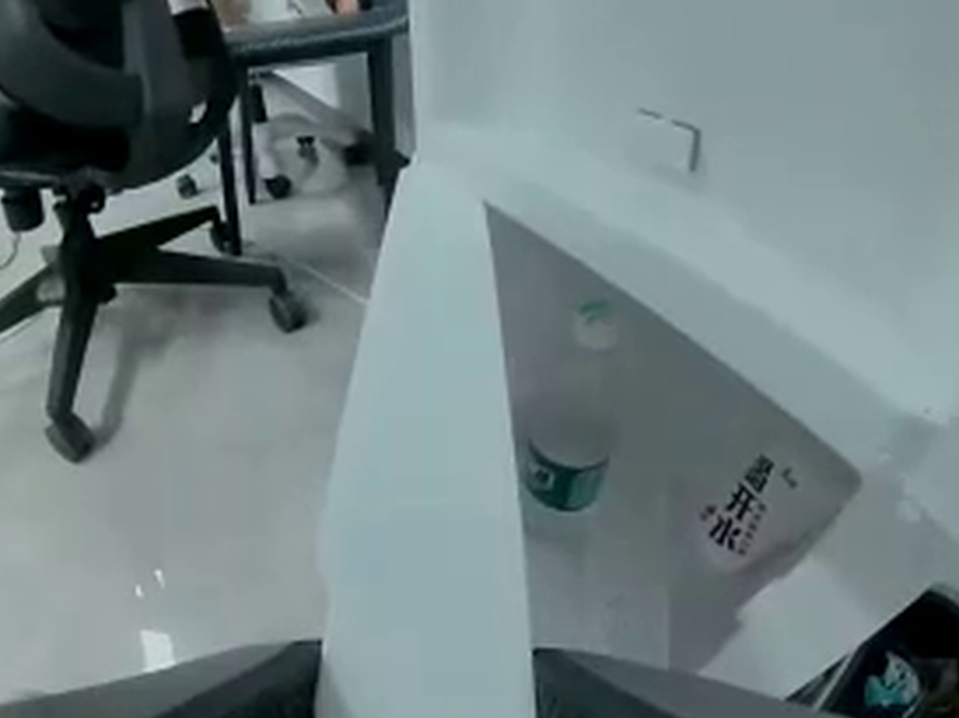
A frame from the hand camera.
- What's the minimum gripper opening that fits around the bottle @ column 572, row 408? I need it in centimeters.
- ~6.1cm.
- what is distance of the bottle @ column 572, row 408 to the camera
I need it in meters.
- ~0.369m.
